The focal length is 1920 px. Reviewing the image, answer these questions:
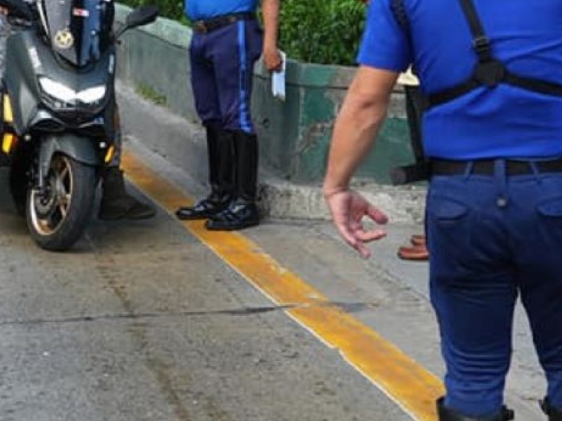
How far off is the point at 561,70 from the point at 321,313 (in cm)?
351

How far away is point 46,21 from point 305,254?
1.71 m

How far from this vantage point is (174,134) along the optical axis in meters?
12.3

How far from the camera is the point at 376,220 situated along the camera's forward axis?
15.7 ft

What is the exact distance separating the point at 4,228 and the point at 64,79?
1.16 metres

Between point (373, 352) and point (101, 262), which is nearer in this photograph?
point (373, 352)

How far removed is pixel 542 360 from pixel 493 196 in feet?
1.81

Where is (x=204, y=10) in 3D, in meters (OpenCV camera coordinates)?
(-0.39, -1.03, 9.88)

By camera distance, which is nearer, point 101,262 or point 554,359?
point 554,359

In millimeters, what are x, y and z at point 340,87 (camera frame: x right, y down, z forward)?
(310, -645, 10035)

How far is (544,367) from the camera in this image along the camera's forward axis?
4.86 meters

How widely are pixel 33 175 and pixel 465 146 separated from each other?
5270mm

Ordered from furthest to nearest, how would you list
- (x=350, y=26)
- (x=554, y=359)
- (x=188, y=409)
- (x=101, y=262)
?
(x=350, y=26)
(x=101, y=262)
(x=188, y=409)
(x=554, y=359)

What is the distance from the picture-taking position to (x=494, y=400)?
481 cm

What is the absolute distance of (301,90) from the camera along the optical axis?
33.4ft

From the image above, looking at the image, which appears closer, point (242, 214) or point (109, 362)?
point (109, 362)

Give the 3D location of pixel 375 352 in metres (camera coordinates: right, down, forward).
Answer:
(0.36, 0.55, 7.43)

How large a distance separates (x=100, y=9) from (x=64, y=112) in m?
0.63

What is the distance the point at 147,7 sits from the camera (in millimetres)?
9940

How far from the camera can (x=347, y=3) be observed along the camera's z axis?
36.7 feet

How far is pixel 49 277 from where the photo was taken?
29.1 feet

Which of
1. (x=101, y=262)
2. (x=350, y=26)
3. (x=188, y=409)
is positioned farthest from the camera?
(x=350, y=26)

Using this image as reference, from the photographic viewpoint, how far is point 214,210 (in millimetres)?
10162
